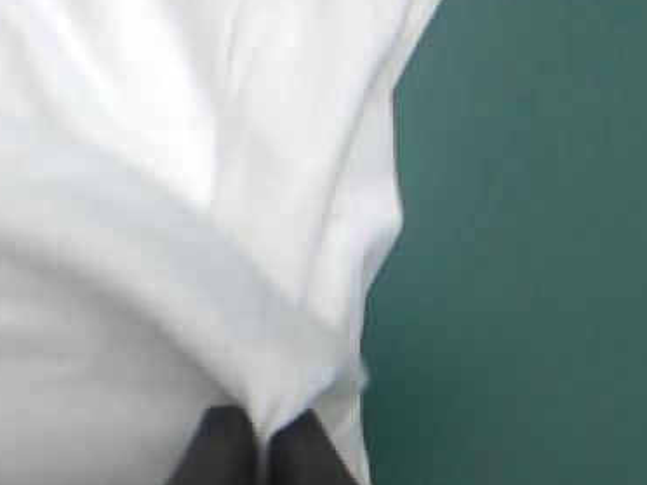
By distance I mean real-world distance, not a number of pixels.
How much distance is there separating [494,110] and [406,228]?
4.3cm

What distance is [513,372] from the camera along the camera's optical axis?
246 millimetres

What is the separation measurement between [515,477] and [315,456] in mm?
156

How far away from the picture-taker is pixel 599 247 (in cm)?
24.9

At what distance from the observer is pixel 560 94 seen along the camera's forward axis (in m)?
0.254

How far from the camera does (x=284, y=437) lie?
0.107 m

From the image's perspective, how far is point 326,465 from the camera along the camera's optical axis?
0.100 meters

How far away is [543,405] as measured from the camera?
0.245 meters

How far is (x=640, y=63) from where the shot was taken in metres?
0.255

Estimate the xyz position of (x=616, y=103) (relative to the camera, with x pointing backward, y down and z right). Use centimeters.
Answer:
(-25.4, -4.0, 8.3)

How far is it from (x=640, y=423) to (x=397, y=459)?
67 mm

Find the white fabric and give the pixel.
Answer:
[9,178]

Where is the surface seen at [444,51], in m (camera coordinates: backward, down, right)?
(-0.255, -0.056, 0.035)

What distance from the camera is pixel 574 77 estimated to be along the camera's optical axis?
0.835 ft
